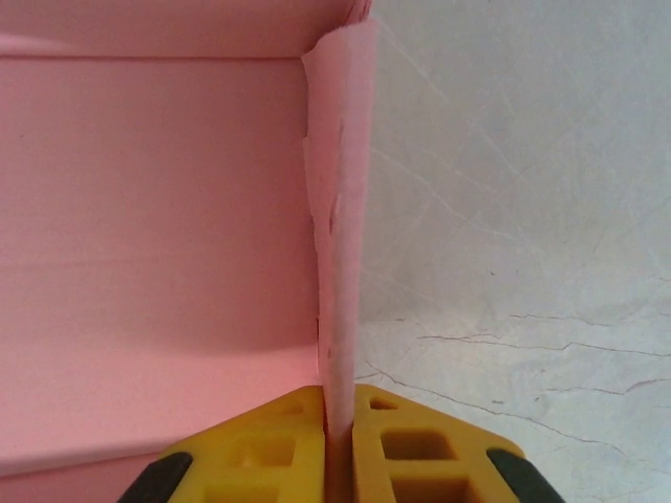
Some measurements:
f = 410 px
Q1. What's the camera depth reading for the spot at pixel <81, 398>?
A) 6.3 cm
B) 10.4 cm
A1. B) 10.4 cm

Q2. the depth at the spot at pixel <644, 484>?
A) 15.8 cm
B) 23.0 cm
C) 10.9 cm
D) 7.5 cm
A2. A) 15.8 cm

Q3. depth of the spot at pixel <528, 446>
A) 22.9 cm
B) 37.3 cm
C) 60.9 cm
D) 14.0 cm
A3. D) 14.0 cm

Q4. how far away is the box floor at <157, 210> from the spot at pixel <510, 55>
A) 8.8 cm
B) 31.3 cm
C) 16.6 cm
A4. A) 8.8 cm

